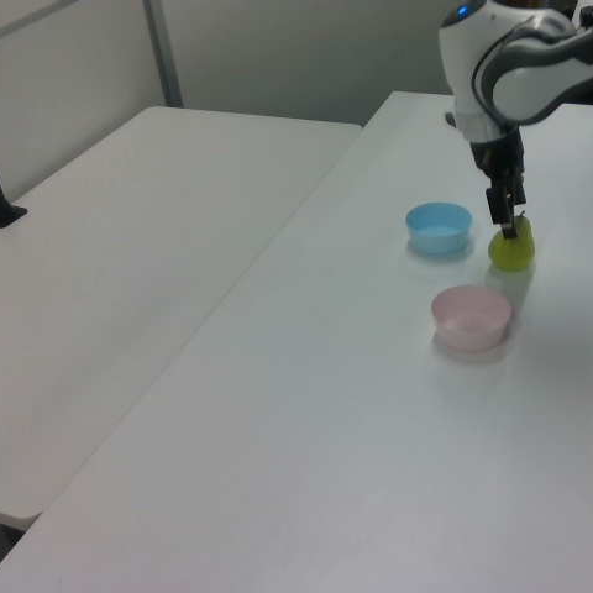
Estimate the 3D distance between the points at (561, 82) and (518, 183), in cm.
31.8
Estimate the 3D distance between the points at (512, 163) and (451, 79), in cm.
15.8
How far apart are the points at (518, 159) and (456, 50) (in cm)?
19.7
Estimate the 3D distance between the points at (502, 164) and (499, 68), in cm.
20.7
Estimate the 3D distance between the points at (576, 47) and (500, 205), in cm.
28.4
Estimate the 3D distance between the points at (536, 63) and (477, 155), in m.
0.228
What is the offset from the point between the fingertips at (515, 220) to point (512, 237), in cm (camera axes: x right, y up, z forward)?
-1.5, -3.1, -4.3
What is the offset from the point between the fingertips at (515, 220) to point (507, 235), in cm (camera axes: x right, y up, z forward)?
-2.3, -2.7, -4.5
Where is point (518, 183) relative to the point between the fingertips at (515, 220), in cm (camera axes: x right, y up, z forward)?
0.5, 6.0, 0.6
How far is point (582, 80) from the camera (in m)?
0.903
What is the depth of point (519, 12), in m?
0.998
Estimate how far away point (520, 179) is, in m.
1.197
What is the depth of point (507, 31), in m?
0.995
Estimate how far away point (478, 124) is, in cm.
107.0
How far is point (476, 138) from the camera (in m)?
1.089
